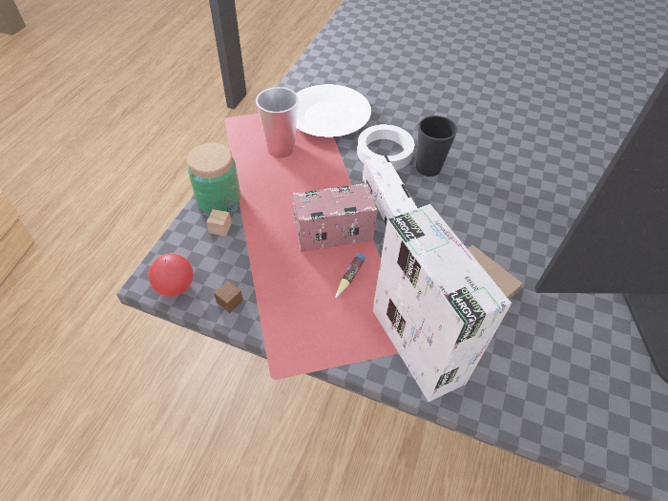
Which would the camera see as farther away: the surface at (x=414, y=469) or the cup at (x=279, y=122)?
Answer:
the surface at (x=414, y=469)
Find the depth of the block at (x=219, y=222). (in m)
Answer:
Estimated at 0.793 metres.
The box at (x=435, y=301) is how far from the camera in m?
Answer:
Around 0.533 metres.
